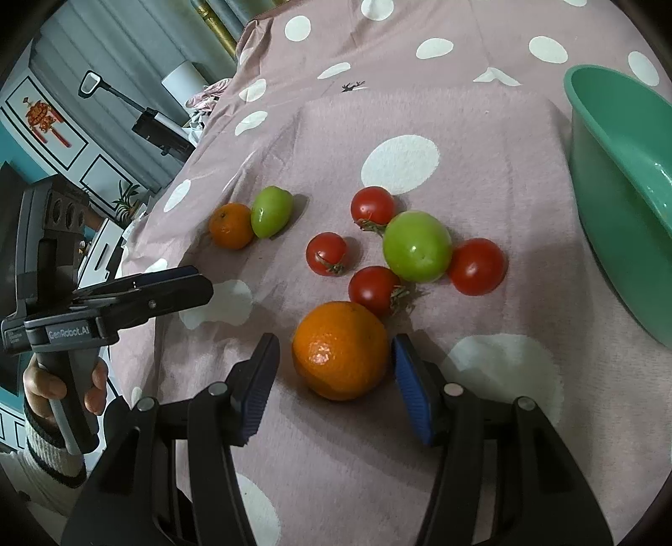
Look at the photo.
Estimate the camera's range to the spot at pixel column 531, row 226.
About 108 millimeters
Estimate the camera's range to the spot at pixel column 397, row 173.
About 191 millimeters
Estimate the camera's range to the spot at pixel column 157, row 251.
About 316 millimeters
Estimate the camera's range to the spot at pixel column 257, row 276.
About 205 millimeters
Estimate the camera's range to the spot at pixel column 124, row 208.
About 1633 millimeters
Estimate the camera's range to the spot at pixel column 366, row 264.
About 166 millimeters
